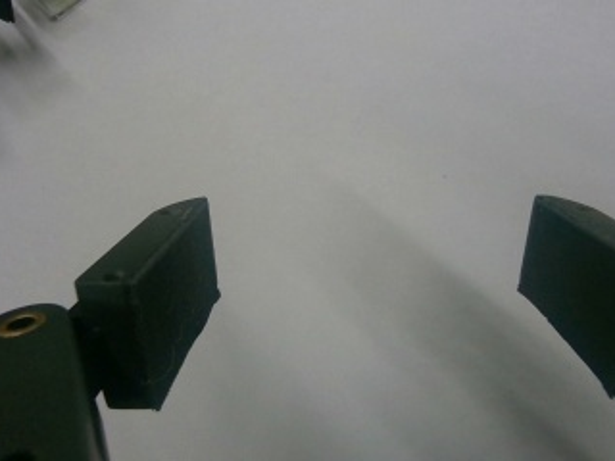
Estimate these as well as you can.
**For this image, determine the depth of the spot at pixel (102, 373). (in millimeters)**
74 mm

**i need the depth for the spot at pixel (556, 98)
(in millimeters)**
155 mm

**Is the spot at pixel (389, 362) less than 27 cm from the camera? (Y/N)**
Y

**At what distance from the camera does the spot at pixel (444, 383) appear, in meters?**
0.12 m

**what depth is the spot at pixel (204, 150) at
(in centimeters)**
21 cm

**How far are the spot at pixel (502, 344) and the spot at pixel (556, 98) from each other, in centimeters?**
10 cm

